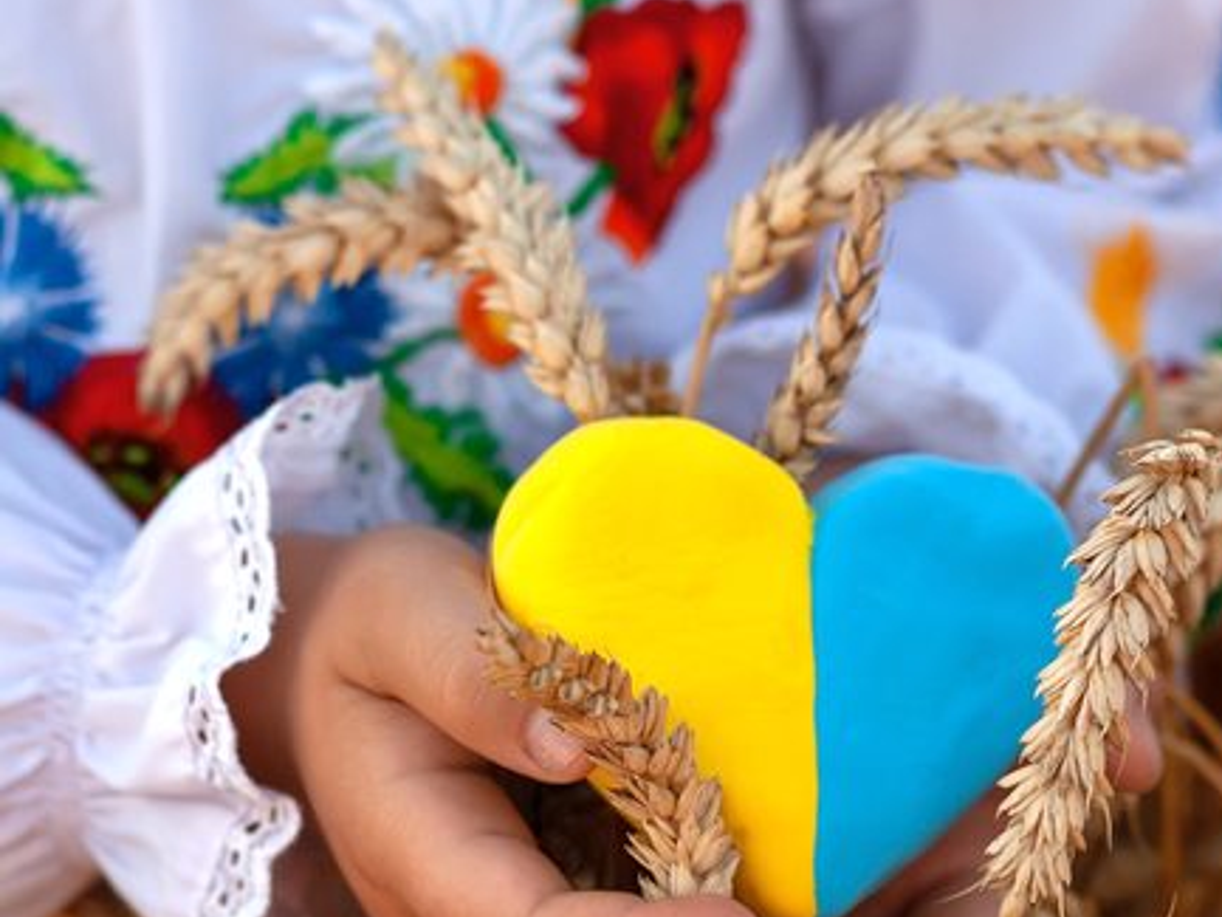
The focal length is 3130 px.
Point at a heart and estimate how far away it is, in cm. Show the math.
Pixel: (802, 633)
Endpoints: (520, 481), (1011, 751)
Apparent span = √((1011 - 520)² + (751 - 481)²) = 560 px
True span ≈ 8.2 cm
Distance from the camera = focal length · true span / apparent span = 3130 · 8.2 / 560 = 45.8 cm
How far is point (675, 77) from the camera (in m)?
0.613
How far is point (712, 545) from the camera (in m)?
0.454
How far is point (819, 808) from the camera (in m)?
0.456
